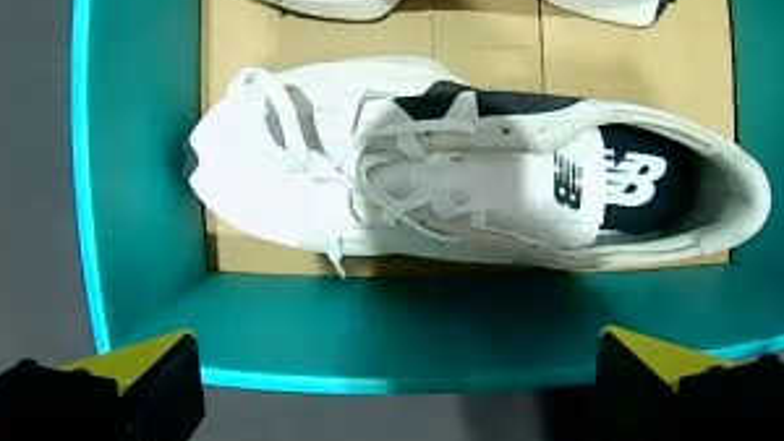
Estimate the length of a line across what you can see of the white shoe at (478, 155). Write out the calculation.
Physical span ≈ 8.1 cm
Edge pixels: (478, 88), (480, 263)
Span in pixels = √((480 − 478)² + (263 − 88)²) = 175 px
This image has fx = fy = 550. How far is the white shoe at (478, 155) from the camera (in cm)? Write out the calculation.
Distance from the camera = focal length × physical span ÷ span in pixels = 550 × 8.1 ÷ 175 = 25.5 cm
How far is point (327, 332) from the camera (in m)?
0.241
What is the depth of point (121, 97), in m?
0.222
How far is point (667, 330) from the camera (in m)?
0.220
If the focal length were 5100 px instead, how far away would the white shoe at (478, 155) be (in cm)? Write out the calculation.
Distance from the camera = focal length × physical span ÷ span in pixels = 5100 × 8.1 ÷ 175 = 236.1 cm
